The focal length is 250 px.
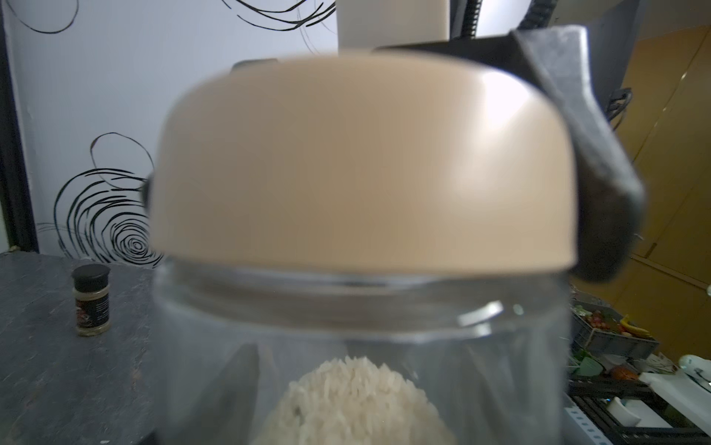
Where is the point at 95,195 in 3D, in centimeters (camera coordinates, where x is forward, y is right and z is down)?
(55.9, -58.3, -6.3)

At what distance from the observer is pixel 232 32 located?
1.621 ft

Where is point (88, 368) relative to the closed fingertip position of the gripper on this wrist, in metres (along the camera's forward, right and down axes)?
(0.266, -0.389, 0.146)

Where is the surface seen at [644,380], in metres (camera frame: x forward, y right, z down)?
(0.625, 0.742, 0.367)

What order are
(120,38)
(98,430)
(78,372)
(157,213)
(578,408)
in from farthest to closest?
(578,408) → (120,38) → (78,372) → (98,430) → (157,213)

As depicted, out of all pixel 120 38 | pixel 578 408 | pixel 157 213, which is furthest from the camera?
pixel 578 408

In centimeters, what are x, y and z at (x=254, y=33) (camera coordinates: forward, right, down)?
(50.0, -19.8, -36.3)

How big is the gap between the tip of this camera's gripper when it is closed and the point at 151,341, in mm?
495

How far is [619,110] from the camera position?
1.393 ft

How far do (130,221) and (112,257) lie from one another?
10.7 centimetres

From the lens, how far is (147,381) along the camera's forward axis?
367 millimetres

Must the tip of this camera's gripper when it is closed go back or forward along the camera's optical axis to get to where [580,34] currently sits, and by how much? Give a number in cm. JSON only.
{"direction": "back", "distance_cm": 4.1}

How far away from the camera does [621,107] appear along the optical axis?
16.60 inches

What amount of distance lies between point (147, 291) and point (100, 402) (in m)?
0.230

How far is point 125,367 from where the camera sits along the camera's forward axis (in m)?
0.376

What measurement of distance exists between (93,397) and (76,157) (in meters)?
0.471

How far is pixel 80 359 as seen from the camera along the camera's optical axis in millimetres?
369

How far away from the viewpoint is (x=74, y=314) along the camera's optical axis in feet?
1.409

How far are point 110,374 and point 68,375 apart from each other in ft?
0.158

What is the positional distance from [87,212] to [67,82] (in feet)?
0.838

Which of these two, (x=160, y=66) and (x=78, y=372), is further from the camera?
(x=160, y=66)

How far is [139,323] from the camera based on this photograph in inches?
17.58

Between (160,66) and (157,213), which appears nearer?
(157,213)

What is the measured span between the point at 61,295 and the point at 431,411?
68.4cm

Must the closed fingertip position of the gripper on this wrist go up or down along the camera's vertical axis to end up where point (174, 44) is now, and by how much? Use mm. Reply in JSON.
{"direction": "up", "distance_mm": 385}

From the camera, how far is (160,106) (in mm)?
519

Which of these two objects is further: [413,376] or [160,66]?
[160,66]
